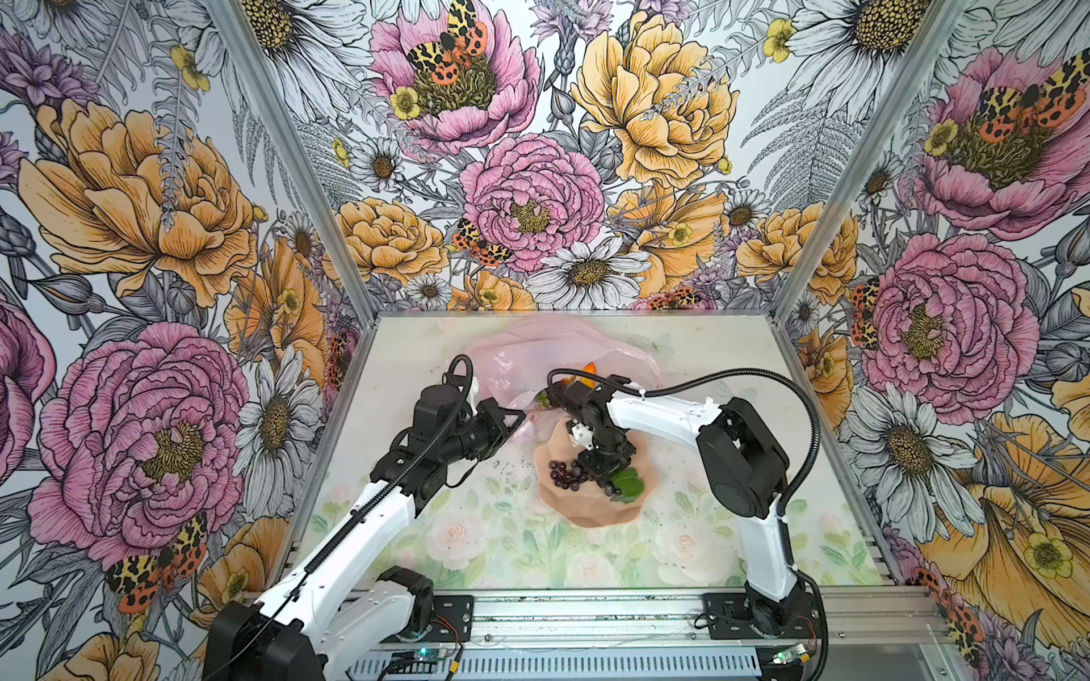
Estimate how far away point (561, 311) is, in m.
1.294
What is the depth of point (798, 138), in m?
0.923
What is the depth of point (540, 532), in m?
0.849
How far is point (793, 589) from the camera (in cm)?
64.8
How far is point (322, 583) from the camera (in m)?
0.440
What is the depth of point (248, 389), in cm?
79.2
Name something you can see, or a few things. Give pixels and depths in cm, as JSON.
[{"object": "aluminium front rail", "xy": [506, 627], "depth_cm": 74.8}]
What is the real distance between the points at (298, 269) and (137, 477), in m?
0.515
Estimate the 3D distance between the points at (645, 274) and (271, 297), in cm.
88.2
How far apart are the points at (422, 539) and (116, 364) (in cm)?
54.4
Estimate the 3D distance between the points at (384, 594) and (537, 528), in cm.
31.7
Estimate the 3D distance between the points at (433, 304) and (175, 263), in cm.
65.8
